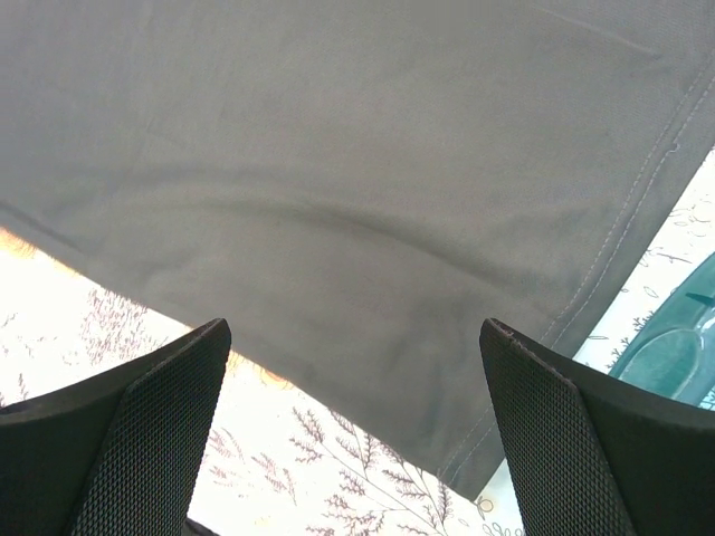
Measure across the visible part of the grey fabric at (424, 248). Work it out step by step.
Actual size ≈ 33.3 cm
Opposite edges: (45, 248), (644, 248)
Size in pixels = 644 − 45 = 599 px
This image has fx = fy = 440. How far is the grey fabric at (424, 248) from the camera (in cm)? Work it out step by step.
Distance from the camera = focal length × actual size ÷ size in pixels = 440 × 33.3 ÷ 599 = 24.5 cm
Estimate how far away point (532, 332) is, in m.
0.219
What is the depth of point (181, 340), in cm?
12.1
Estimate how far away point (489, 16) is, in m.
0.209
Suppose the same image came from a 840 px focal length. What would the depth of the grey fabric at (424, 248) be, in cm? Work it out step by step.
Distance from the camera = focal length × actual size ÷ size in pixels = 840 × 33.3 ÷ 599 = 46.7 cm
